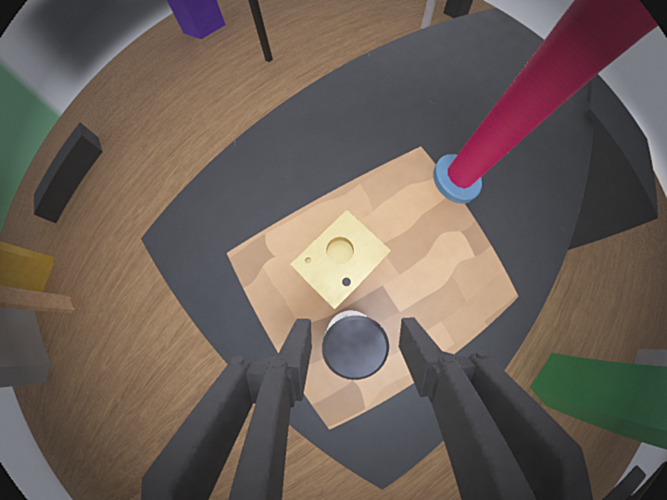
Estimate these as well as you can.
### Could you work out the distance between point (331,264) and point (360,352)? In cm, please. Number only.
12.5

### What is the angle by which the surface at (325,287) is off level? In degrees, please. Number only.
0

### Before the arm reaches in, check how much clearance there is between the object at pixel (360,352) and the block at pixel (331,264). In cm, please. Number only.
0.9

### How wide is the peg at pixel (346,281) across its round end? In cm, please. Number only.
1.2

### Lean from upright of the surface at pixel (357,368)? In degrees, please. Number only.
90

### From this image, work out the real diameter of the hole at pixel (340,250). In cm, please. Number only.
3.6

